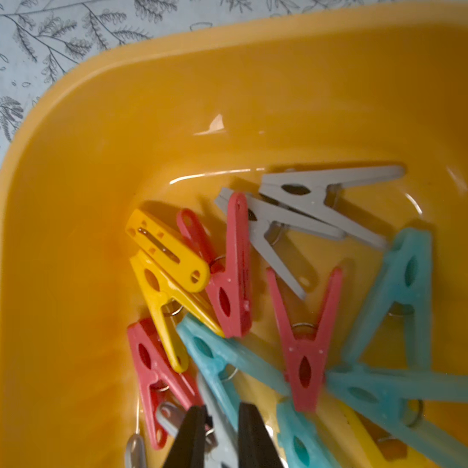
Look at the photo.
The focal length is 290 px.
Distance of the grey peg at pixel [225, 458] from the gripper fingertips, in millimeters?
45 mm
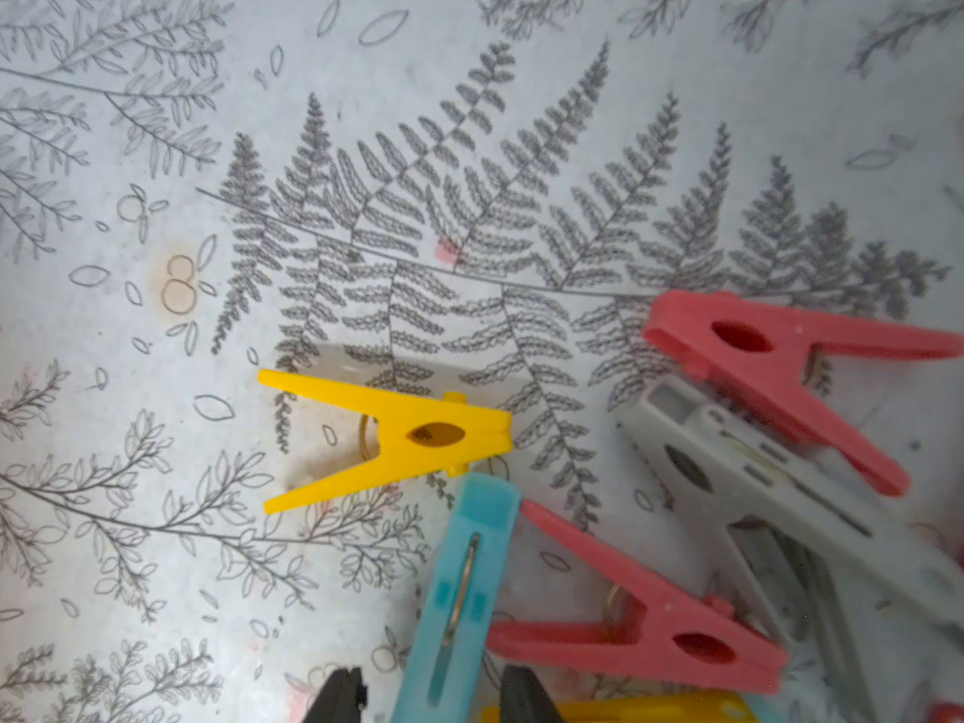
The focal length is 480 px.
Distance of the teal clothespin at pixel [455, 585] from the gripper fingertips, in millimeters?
20 mm
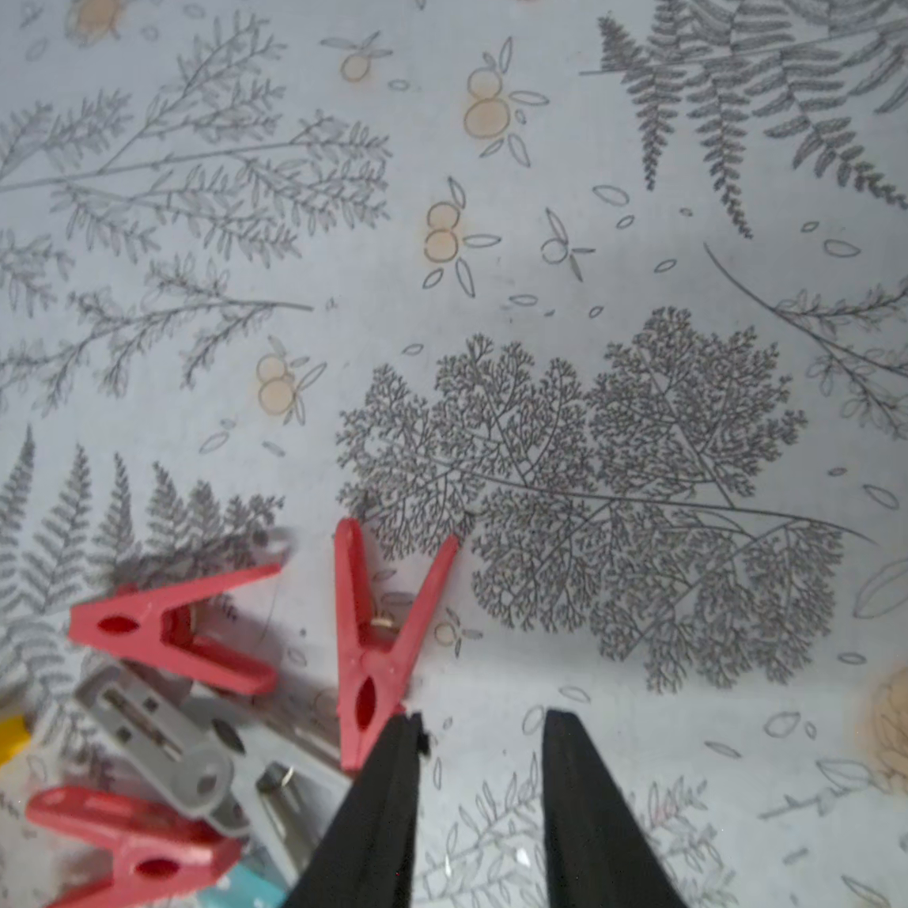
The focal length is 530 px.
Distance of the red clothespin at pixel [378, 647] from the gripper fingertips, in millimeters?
45 mm
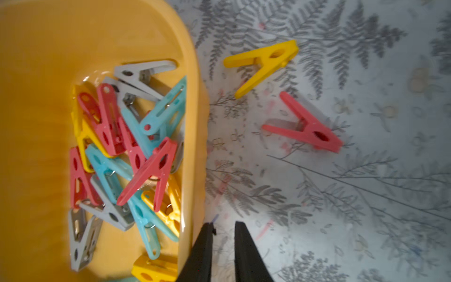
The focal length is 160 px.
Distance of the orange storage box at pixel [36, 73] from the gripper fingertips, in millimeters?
183 mm
